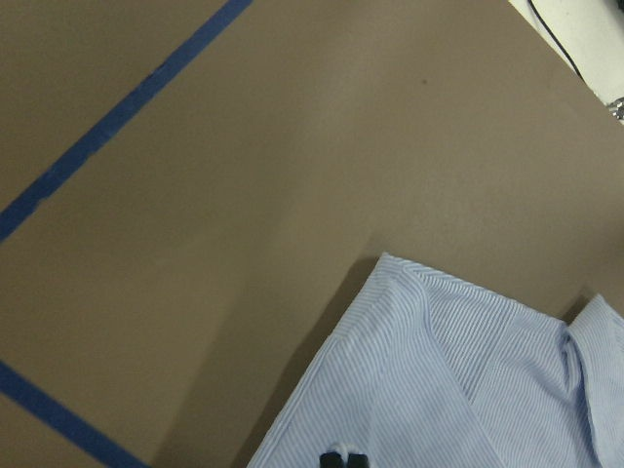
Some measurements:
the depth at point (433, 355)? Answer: I'd estimate 27.8 cm.
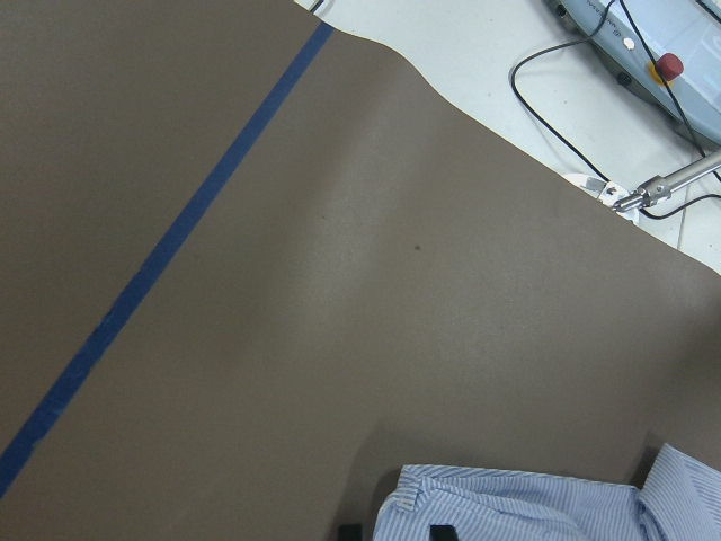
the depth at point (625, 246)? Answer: I'd estimate 38.0 cm.
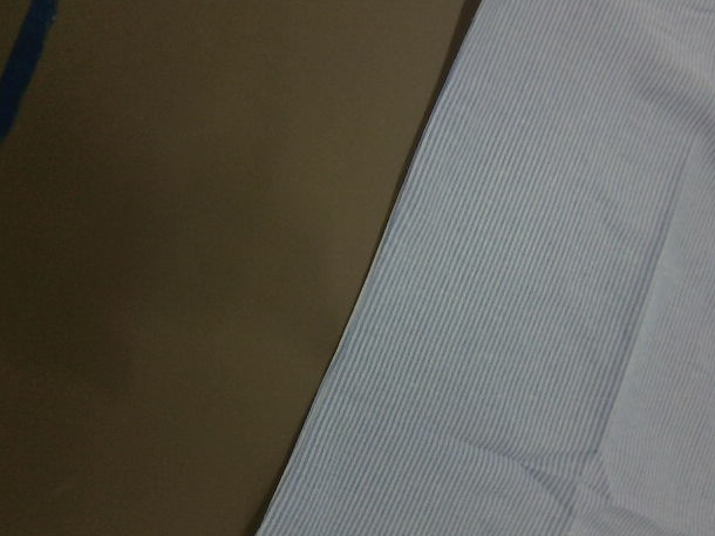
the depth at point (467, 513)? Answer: I'd estimate 24.2 cm.
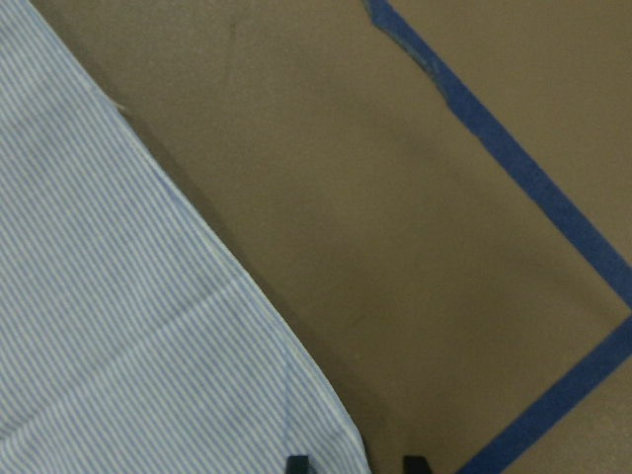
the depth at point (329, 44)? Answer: I'd estimate 16.8 cm.
